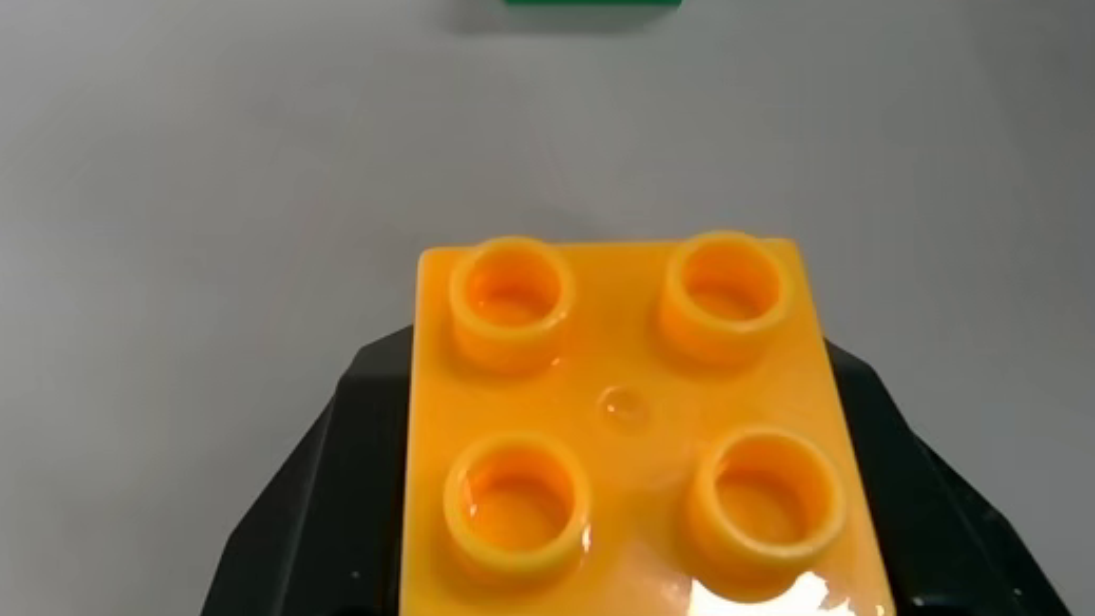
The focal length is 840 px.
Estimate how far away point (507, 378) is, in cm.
6.8
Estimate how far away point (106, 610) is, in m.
0.09
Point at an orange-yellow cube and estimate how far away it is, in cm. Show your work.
Position in the image: (642, 545)
Edges: (405, 485), (857, 472)
Span in pixels = √((857 − 405)² + (485 − 472)²) = 452 px
Real span ≈ 3.4 cm
Distance from the camera = focal length × real span ÷ span in pixels = 840 × 3.4 ÷ 452 = 6.3 cm
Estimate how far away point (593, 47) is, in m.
0.14
